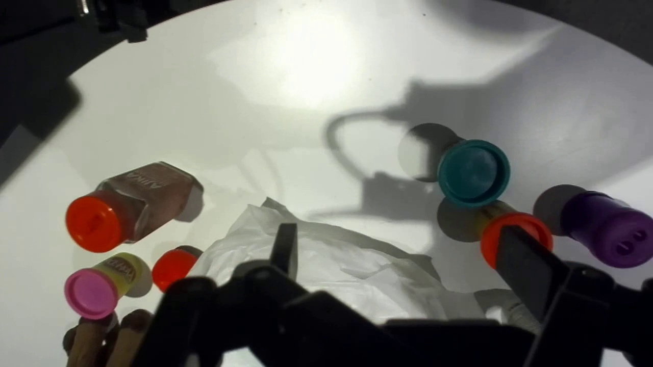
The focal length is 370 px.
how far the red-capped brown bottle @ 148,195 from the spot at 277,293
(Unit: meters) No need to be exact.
~0.23 meters
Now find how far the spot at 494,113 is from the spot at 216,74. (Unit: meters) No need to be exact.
~0.24 meters
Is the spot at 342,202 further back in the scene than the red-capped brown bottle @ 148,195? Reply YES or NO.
YES
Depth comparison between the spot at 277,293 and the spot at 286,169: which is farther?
The spot at 286,169
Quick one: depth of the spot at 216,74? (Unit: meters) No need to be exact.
~0.34 meters
